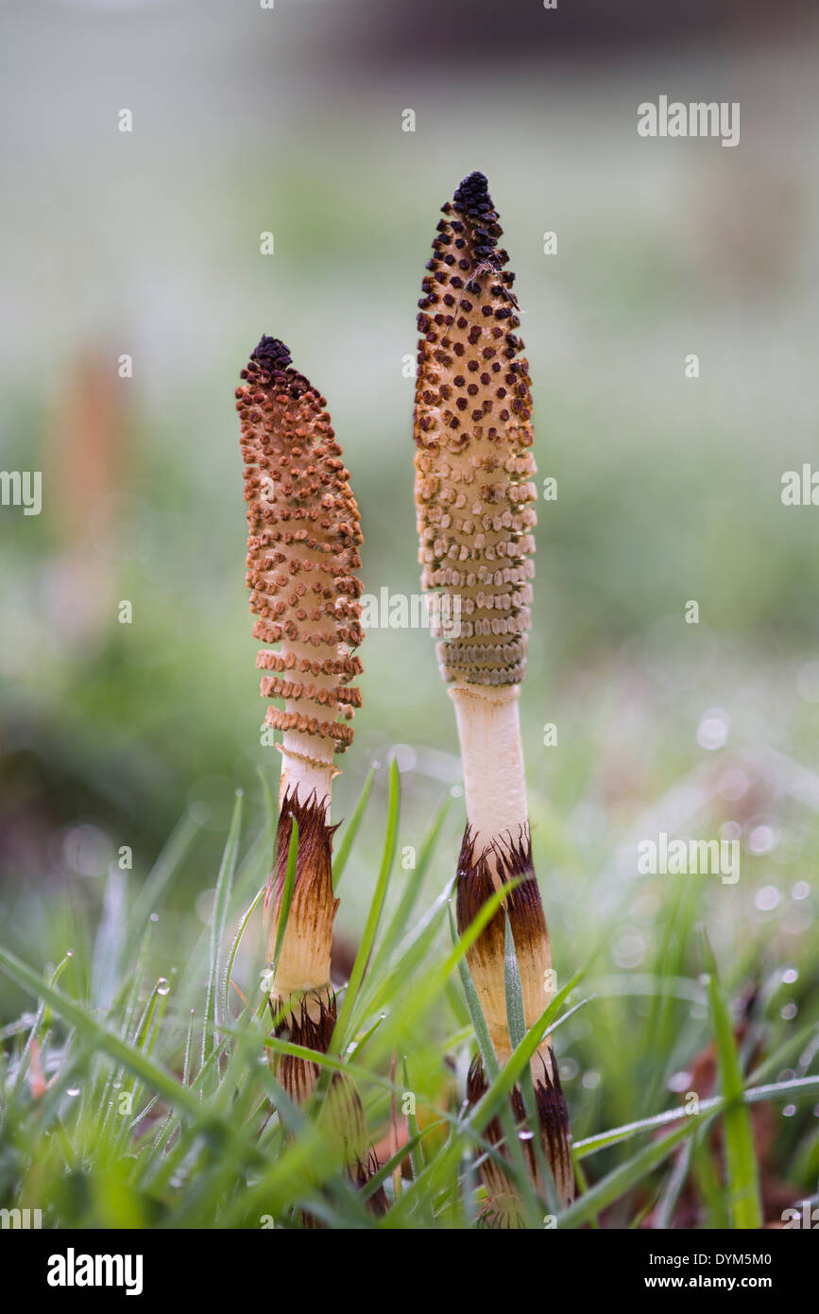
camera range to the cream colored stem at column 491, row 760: 7 inches
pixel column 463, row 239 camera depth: 7 inches
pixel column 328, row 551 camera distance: 7 inches
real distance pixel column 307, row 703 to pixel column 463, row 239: 2 inches
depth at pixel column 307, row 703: 7 inches
